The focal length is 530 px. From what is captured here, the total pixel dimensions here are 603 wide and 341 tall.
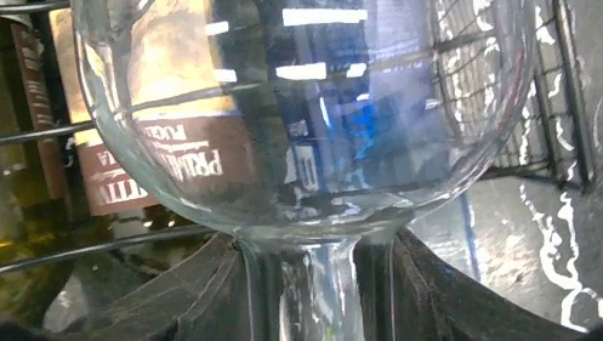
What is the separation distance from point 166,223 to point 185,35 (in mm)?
133

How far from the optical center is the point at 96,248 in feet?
0.71

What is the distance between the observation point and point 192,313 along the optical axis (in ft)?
0.26

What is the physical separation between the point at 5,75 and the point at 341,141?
18.6cm

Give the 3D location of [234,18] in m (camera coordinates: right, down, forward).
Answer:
(-0.011, -0.025, 0.087)

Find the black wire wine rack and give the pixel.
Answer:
(556, 87)

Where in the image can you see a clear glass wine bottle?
(297,50)

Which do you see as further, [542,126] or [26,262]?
[542,126]

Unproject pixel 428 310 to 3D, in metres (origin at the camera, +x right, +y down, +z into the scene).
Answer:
(0.020, 0.022, 0.081)

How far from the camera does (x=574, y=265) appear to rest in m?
0.27

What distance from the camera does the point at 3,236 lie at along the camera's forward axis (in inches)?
8.51

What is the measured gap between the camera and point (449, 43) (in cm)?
9.5

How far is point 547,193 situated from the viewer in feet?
0.90

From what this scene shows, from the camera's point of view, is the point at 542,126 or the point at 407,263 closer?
the point at 407,263

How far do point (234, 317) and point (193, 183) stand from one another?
27mm

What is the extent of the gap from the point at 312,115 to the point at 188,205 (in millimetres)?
34

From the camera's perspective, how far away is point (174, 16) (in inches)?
3.53

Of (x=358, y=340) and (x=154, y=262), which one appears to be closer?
(x=358, y=340)

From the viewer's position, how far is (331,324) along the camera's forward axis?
117 mm
